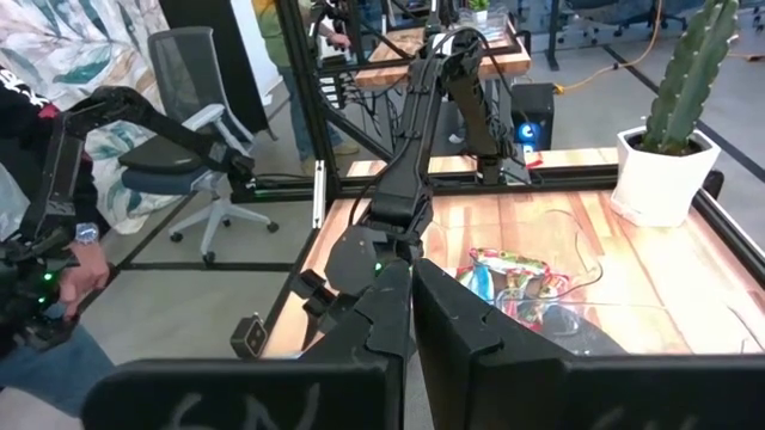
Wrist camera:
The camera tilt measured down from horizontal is 35 deg.
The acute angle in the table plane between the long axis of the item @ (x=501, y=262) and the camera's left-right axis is 9 deg.
